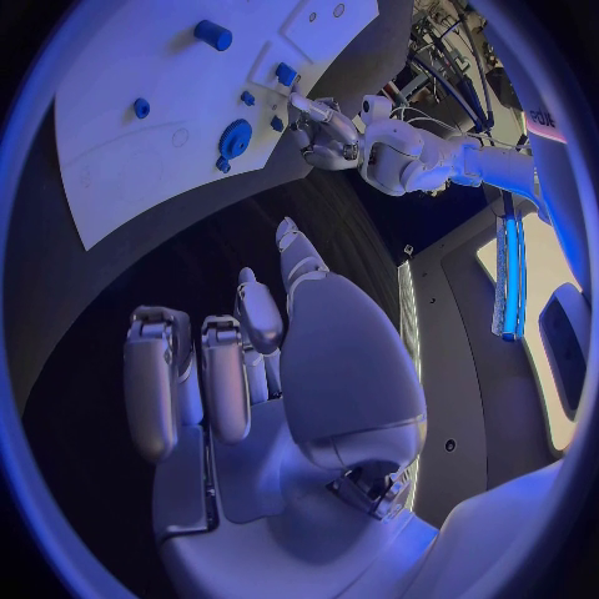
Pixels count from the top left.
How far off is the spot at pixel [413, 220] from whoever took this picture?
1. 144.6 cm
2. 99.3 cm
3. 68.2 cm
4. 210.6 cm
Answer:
4
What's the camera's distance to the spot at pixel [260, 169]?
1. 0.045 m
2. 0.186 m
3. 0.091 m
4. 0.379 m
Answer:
4
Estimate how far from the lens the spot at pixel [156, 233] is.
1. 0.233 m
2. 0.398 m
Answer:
1
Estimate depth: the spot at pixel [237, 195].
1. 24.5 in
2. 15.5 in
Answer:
2
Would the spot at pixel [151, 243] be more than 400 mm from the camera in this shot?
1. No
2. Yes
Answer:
1
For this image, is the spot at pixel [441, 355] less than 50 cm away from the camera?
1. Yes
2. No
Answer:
2
